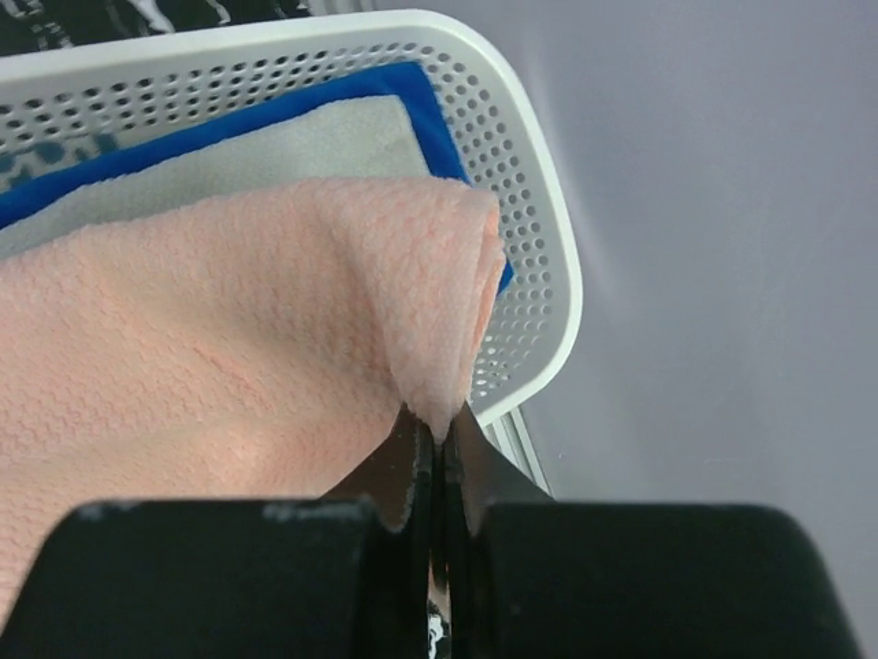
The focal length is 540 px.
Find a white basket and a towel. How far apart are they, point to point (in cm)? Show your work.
White basket: at (139, 89), depth ≈ 25.3 cm
Towel: at (361, 136), depth ≈ 30.1 cm
Offset across the image ≈ 9.9 cm
Depth offset = 30.1 − 25.3 = 4.8 cm
Distance = √(offset across the image² + depth offset²) = √(9.9² + 4.8²) = 11.0 cm
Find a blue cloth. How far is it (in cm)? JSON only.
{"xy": [404, 81], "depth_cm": 32.3}
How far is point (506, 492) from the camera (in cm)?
8.0
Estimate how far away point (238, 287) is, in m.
0.160
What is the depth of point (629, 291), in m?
0.350
